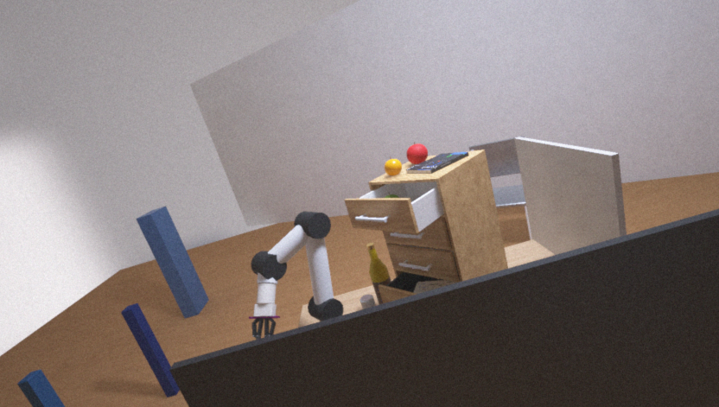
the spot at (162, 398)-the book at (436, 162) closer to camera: book at (436, 162)
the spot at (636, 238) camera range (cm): 66
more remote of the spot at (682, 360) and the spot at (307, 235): spot at (307, 235)
